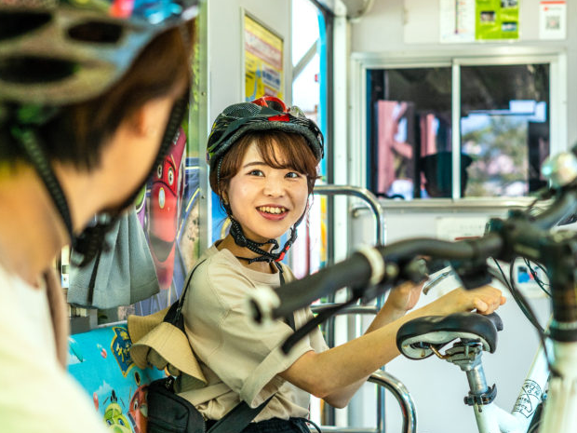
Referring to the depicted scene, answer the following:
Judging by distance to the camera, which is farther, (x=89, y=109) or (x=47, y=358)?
(x=89, y=109)

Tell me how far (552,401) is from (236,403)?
97 cm

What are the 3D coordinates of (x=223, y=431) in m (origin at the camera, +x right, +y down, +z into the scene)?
(-0.14, 0.45, 1.68)

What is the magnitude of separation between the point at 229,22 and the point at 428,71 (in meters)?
2.02

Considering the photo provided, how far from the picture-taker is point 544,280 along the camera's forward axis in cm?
245

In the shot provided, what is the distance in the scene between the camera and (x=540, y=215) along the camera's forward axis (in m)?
0.91

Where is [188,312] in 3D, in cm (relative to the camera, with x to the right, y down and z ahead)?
(-22, 21, 180)

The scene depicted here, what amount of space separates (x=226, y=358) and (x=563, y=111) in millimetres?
3043

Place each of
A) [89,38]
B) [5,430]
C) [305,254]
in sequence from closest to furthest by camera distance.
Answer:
[5,430] < [89,38] < [305,254]

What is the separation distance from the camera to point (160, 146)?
2.79 feet

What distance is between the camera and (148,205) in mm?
2073

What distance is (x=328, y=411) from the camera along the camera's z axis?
4.26m

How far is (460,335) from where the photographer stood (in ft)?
5.08

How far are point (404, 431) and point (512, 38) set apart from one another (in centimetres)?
271

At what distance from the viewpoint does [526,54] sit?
4.24 metres

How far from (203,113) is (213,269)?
2.42ft

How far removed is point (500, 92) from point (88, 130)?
3.79m

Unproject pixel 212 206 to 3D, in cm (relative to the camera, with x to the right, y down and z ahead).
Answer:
(-24, -3, 253)

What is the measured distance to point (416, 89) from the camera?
436 cm

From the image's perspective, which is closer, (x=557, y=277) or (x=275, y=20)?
(x=557, y=277)

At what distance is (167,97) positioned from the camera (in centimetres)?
81

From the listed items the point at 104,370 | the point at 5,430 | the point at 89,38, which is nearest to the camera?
the point at 5,430

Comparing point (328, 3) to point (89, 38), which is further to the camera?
point (328, 3)
